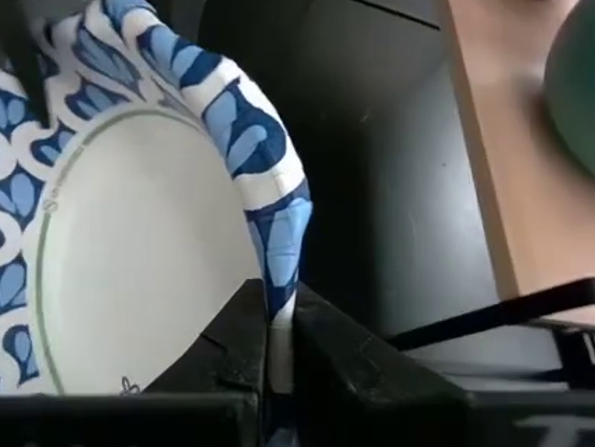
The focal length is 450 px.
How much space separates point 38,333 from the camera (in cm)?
15.6

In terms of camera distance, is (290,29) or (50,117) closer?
(50,117)

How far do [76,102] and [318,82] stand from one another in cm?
34.4

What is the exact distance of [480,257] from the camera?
468 mm

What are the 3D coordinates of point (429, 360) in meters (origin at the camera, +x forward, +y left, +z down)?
(0.398, -0.110, 0.116)

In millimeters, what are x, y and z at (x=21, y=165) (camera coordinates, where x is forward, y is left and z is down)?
(154, 102, -21)

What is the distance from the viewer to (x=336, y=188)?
0.423 m

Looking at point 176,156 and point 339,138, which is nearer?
point 176,156

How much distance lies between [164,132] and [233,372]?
102mm

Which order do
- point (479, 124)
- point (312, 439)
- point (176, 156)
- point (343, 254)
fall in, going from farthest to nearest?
point (343, 254), point (479, 124), point (176, 156), point (312, 439)

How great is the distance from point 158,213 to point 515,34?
11.81 inches

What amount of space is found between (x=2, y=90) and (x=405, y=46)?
484mm

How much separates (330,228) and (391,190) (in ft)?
0.280

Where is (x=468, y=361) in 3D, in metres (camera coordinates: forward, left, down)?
(0.414, -0.147, 0.121)

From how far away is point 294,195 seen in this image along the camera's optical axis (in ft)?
0.295

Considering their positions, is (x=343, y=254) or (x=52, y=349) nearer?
(x=52, y=349)

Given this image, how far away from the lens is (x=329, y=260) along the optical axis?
0.392 m

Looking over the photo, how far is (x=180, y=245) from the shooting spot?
147 millimetres

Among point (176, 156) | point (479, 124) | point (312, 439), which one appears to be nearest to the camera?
point (312, 439)

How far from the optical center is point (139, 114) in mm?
145

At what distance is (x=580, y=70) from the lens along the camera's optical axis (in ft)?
0.854

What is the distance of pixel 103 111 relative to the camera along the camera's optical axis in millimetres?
149

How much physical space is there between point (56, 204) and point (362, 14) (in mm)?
472
